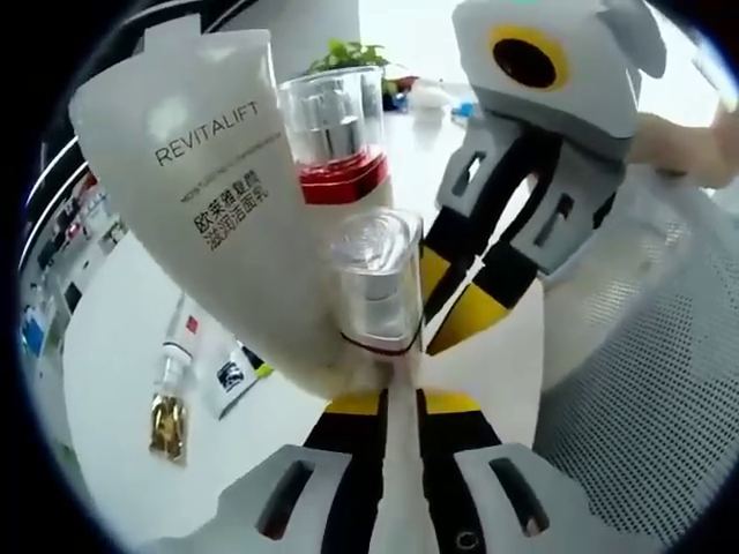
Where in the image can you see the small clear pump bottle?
[374, 282]

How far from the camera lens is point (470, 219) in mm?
106

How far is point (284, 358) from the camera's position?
0.255ft

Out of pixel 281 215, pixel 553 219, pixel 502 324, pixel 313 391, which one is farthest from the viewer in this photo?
pixel 502 324

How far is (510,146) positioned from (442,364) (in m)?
0.14

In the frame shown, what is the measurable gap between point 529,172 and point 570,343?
0.450 ft

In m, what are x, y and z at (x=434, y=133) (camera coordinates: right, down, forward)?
(0.108, -0.398, 0.549)

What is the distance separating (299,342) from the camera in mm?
78

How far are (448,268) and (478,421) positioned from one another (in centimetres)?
6.8

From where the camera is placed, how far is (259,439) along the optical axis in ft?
0.41

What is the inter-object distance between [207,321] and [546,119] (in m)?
0.30

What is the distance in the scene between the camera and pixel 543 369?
0.480 ft

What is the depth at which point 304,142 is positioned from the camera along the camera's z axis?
7.0 cm

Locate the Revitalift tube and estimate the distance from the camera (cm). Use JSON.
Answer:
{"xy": [219, 197], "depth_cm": 4.1}

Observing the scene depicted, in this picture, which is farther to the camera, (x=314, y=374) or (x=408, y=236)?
(x=314, y=374)

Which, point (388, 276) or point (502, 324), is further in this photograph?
point (502, 324)

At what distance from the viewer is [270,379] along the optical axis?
0.515 feet

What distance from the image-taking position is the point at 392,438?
0.13m

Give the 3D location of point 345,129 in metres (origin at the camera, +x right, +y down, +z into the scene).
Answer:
(-0.017, -0.055, 0.073)
